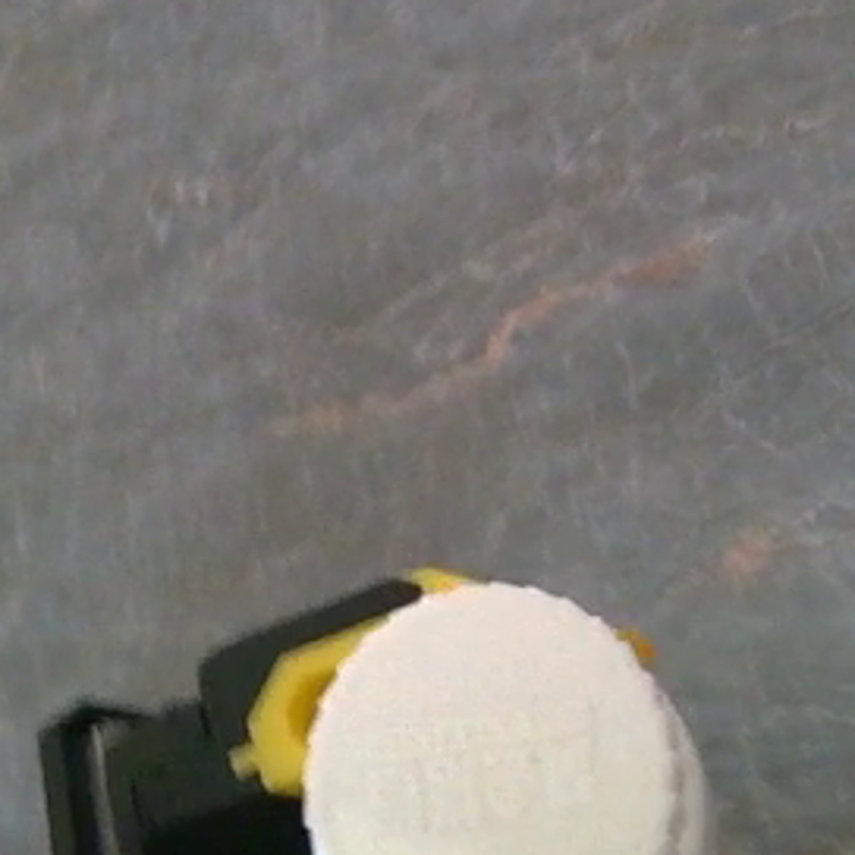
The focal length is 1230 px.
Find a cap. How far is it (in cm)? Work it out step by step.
Pixel: (501, 787)
Edge pixels: (303, 792), (708, 792)
Apparent size = 708 - 303 = 405 px
Physical size: about 4.4 cm
Depth = focal length * physical size / apparent size = 1230 * 4.4 / 405 = 13.4 cm
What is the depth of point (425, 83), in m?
0.483
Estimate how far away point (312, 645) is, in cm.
19.9
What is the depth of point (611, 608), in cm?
38.5
